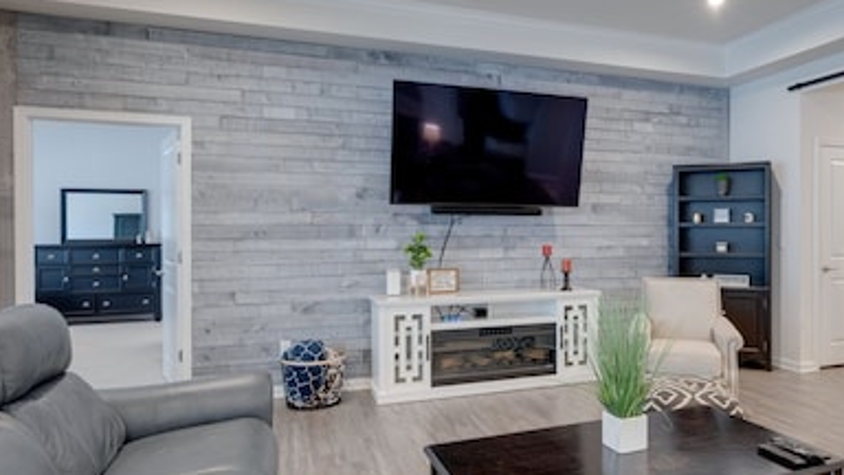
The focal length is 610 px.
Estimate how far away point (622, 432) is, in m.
2.03
